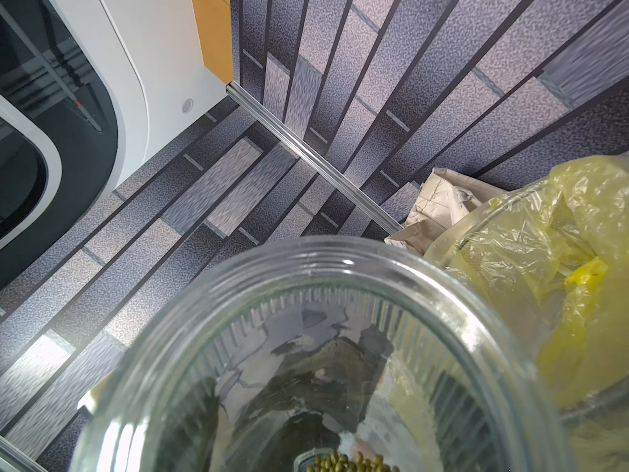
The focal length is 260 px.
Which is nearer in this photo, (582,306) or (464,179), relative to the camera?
(582,306)

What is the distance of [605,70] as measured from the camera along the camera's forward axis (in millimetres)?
375

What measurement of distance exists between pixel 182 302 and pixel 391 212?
903mm

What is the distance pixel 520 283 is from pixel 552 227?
0.069 meters

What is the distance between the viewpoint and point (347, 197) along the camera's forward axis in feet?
3.119

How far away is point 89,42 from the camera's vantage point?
4.928ft

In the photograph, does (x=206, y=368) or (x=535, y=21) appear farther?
(x=535, y=21)

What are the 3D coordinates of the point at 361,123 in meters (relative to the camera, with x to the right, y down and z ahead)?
(0.130, -0.284, 0.716)

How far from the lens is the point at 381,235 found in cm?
95.4

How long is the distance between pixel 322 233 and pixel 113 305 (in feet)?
1.991

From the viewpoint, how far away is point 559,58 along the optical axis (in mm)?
395

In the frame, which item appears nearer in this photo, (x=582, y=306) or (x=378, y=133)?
(x=582, y=306)

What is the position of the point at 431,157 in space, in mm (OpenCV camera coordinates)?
(297, -183, 659)

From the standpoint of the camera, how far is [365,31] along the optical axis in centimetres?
54.1

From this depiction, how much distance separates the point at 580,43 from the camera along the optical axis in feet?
1.216

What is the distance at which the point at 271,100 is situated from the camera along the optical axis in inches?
34.35

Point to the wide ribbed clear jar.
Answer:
[309,266]

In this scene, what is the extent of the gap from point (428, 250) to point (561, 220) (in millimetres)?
144
